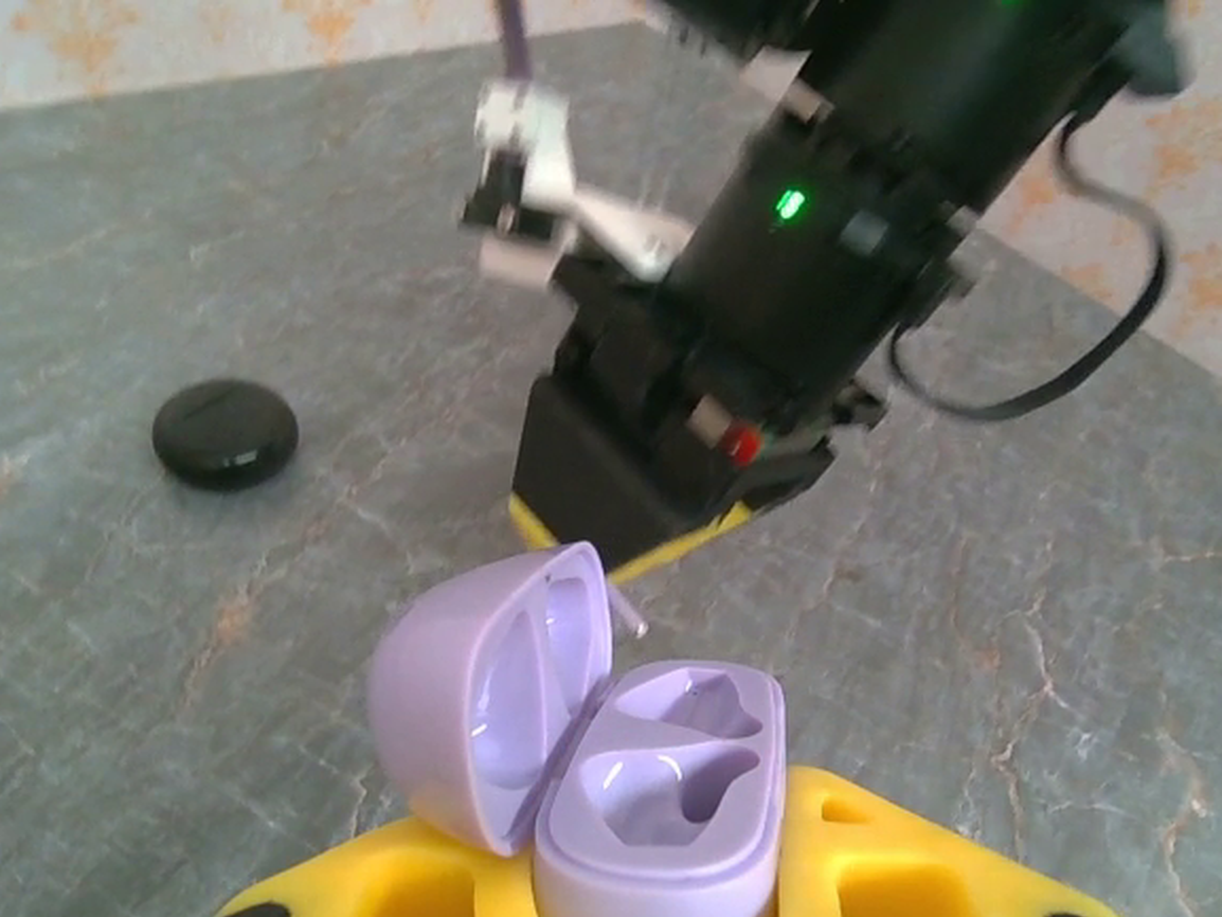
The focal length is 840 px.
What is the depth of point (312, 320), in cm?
37.9
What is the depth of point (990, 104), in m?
0.175
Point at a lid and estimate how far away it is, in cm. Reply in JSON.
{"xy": [490, 672], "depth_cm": 7.1}
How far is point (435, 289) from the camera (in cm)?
41.5
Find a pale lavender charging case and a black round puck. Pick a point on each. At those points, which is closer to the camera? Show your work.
Pale lavender charging case: at (651, 771), depth ~ 7.8 cm
Black round puck: at (227, 433), depth ~ 30.3 cm
Comparison: 7.8 < 30.3
Answer: pale lavender charging case
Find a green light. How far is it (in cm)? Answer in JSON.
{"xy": [793, 200], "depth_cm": 18.9}
